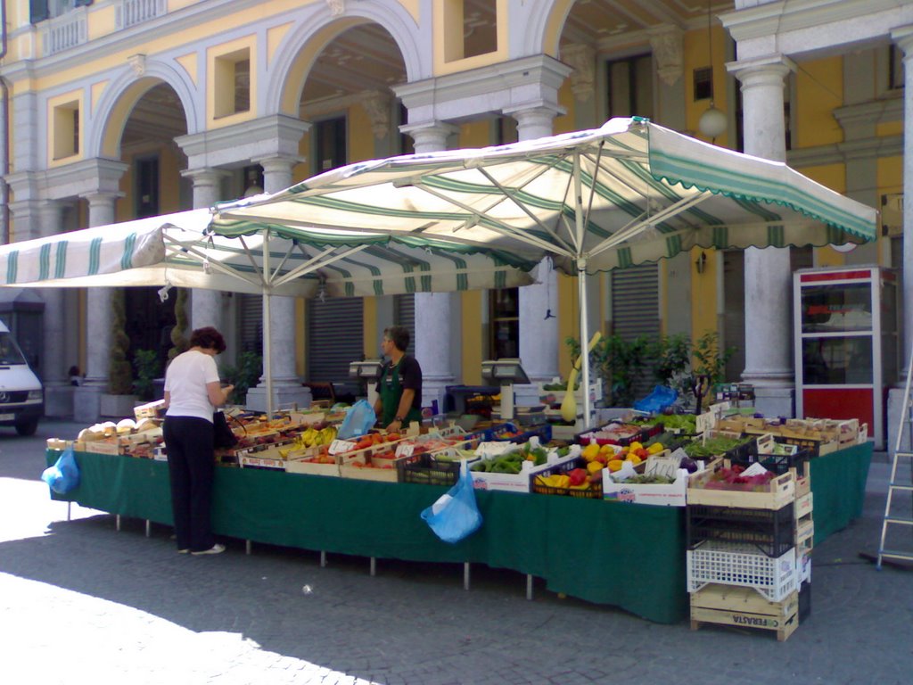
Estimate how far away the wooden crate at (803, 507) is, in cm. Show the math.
Edges: (811, 492), (796, 519)
Actual size ≈ 19.6 cm
Size in pixels = √((811 − 796)² + (519 − 492)²) = 31 px
Focal length ≈ 860 px
Depth = focal length × actual size / size in pixels = 860 × 19.6 / 31 = 543.7 cm
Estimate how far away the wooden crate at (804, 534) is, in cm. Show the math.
Edges: (807, 514), (804, 551)
Actual size ≈ 22.9 cm
Size in pixels = √((807 − 804)² + (551 − 514)²) = 37 px
Depth = focal length × actual size / size in pixels = 860 × 22.9 / 37 = 532.3 cm
